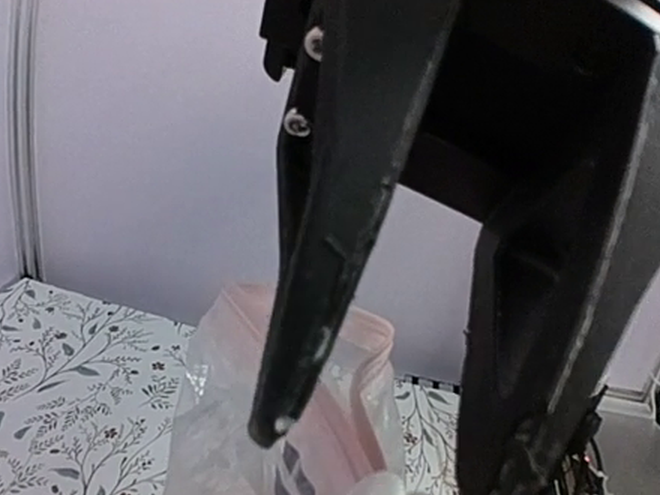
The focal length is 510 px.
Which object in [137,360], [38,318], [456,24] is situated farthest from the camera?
[38,318]

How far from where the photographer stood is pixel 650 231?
0.065 meters

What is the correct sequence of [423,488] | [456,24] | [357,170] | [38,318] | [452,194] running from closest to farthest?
[357,170], [456,24], [452,194], [423,488], [38,318]

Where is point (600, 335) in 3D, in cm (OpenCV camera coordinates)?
(3.7, 1.2, 6.3)

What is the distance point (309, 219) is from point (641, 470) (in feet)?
2.163

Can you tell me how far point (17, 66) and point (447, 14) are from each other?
2.582 feet

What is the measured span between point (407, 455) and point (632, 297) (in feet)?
1.645

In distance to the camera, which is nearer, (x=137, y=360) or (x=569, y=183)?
(x=569, y=183)

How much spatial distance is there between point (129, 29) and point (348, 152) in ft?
2.236

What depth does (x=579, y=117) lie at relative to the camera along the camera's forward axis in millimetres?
88

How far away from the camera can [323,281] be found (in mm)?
61

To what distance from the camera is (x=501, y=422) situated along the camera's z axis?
0.227 ft

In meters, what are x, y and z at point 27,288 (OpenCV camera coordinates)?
(-0.469, 0.057, 0.698)

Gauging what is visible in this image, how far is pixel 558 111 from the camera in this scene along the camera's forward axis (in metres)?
0.094

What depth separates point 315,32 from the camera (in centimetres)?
9.1

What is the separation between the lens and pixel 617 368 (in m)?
0.660

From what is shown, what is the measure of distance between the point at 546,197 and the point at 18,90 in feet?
2.596

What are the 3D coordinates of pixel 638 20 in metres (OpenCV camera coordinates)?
(0.052, -0.039, 0.070)

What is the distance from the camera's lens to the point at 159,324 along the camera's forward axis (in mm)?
676

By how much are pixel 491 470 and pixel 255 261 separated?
2.127 feet

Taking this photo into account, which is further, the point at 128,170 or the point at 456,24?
the point at 128,170

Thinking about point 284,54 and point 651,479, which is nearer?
point 284,54

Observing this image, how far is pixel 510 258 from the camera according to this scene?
0.334 ft
